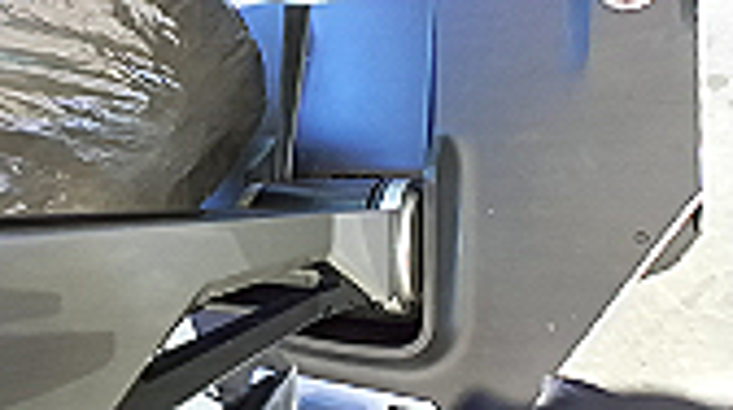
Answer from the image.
Work out how far the surface at 202,338 is from the camera's viewpoint. (in cm)
Answer:
Approximately 19.0 cm.
How far away from the viewer does the surface at 543,220 sit, in cm?
Answer:
34.3 cm.
What is the distance between the surface at 85,290 and the surface at 687,115, measured point to point, in cm?
Answer:
I'd say 41.6 cm.
